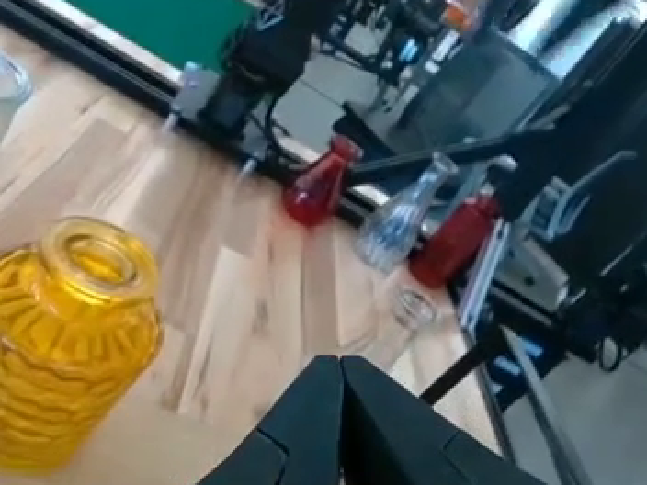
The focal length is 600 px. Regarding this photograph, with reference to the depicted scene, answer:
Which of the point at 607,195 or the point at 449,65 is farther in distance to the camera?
the point at 607,195

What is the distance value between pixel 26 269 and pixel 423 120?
2.621 m

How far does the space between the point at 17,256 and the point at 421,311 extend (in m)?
0.545

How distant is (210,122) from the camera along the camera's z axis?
0.716 meters

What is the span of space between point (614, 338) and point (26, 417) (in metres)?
0.860

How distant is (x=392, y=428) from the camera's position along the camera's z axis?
0.074 m

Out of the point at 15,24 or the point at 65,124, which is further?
the point at 15,24

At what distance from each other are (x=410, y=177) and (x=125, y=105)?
347mm

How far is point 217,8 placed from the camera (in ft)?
5.199

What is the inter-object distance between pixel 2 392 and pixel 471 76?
2685 millimetres

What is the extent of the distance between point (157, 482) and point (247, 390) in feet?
0.514

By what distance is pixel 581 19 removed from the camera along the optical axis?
1.046 ft

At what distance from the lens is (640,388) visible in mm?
3625

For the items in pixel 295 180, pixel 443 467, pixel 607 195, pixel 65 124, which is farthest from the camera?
pixel 607 195

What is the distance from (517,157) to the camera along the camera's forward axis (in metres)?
0.733

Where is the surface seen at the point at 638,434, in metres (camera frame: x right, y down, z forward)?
(1.616, 0.990, 3.078)

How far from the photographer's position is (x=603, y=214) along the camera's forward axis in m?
3.822

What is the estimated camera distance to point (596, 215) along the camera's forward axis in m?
3.849

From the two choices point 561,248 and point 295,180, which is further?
point 561,248

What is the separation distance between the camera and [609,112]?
686mm

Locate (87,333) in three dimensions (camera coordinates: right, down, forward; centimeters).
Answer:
(-8.5, 3.3, 20.9)

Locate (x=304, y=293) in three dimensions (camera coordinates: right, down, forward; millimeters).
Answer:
(-20, 50, 583)

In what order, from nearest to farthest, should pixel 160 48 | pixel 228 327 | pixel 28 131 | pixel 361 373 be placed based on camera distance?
pixel 361 373
pixel 228 327
pixel 28 131
pixel 160 48
